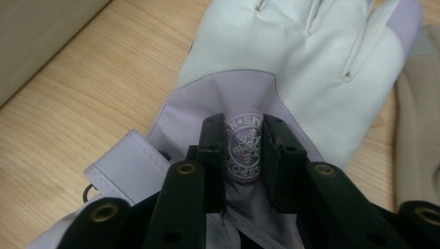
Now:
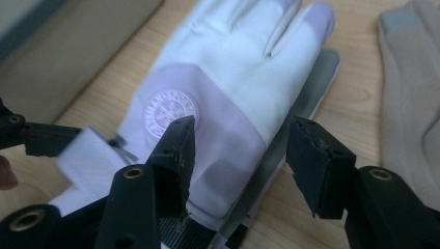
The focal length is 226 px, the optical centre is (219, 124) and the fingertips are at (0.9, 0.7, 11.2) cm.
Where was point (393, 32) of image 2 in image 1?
[411, 59]
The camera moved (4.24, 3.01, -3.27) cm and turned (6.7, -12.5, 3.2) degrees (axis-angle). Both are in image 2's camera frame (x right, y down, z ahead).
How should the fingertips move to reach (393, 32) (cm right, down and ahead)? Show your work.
Same point in image 1: (411, 59)
Lens distortion: small
Corrected for the turn = (411, 59) rotated by (-6.7, 12.5, -3.2) degrees = (503, 60)
Shift in x = 503 - 393 = 110 px
Pixels from centre = 503 - 219 = 284 px
Depth = (focal length * move right - pixels from centre * move ahead) / shift = (226 * 4.24 - 284 * (-3.27)) / 110 = (958.24 - (-928.68)) / 110 = 1886.92 / 110 = 17.2 cm
Right of the camera ≈ 13.4 cm
Down from the camera ≈ -7.0 cm
From the fingertips = (right, down, depth) - fingertips = (13.4, -7.0, 17.2) - (0.9, 0.7, 11.2) = (12.5, -7.7, 6.0) cm
Between the fingers? no
